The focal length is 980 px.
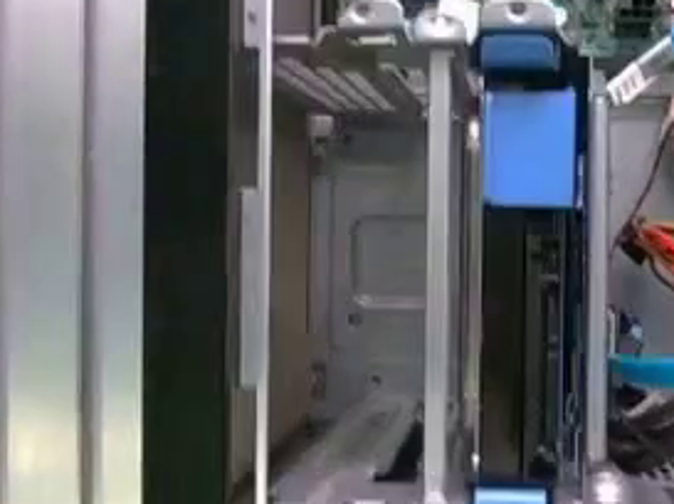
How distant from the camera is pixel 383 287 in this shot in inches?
15.29

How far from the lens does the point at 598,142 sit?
23.0 cm

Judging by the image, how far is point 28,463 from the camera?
1.376 ft

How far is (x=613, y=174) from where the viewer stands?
36.4 cm

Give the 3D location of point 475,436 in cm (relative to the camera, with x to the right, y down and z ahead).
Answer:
(3.3, 4.4, 23.1)

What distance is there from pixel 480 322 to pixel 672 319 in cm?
16.3

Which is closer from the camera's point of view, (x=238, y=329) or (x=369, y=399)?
(x=238, y=329)

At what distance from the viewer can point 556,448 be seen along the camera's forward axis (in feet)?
0.748

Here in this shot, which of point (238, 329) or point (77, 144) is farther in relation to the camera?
point (77, 144)

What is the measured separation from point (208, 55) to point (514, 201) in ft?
0.249

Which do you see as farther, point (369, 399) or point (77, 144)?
point (77, 144)

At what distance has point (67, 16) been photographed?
0.412 m

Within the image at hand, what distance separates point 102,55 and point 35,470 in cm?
17.2

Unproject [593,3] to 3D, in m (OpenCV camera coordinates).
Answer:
(0.096, -0.093, 0.355)

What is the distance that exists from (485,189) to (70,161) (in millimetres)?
237

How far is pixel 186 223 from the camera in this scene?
0.726 feet

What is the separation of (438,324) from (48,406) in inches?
9.38

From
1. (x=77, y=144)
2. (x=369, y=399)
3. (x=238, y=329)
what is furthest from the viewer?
(x=77, y=144)

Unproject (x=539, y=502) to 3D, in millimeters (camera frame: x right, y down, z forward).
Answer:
(46, 57, 219)

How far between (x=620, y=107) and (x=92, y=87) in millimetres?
212

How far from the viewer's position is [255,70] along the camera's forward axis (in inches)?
8.91

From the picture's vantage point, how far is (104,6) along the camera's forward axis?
1.343 ft

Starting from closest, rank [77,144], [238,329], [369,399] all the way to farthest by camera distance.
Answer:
1. [238,329]
2. [369,399]
3. [77,144]
